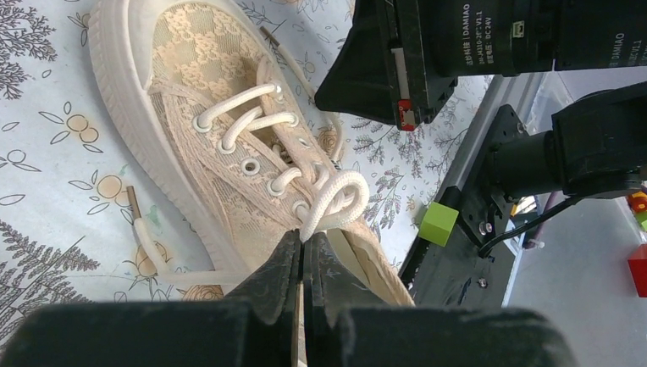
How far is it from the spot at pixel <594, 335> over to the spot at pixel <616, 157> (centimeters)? 33 cm
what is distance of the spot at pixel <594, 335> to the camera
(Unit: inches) 19 in
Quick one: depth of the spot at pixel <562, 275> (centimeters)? 47 cm
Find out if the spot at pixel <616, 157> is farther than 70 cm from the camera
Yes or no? no
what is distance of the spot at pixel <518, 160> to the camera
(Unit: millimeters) 377 mm
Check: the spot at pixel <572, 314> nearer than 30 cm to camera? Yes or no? no
